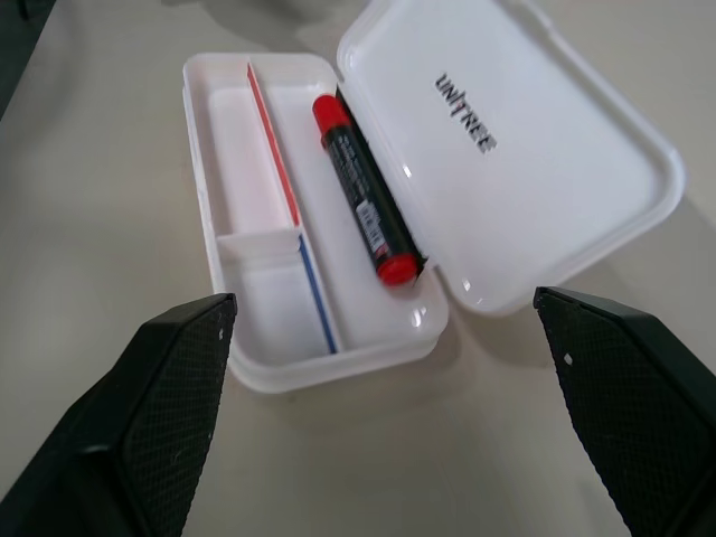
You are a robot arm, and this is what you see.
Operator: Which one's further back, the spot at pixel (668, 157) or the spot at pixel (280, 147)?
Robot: It's the spot at pixel (280, 147).
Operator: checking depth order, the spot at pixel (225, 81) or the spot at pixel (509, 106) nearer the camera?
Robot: The nearer one is the spot at pixel (509, 106).
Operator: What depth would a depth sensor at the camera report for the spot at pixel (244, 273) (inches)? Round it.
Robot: Roughly 8in.
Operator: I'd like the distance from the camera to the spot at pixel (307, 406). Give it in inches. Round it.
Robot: Depth: 7in.
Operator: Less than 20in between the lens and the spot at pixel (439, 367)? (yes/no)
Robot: yes
